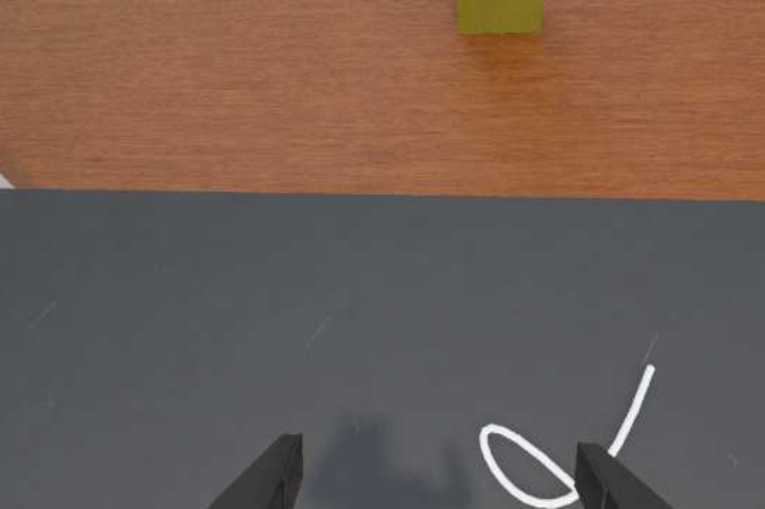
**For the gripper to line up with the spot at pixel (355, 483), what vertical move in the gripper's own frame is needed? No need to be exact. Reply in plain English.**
Approximately 183 millimetres down.

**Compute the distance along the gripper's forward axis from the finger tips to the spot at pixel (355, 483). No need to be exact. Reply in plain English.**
About 278 millimetres, forward only.

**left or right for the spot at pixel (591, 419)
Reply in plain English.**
Easy: right.

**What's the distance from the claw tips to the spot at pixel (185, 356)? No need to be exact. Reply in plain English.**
That's about 447 millimetres.

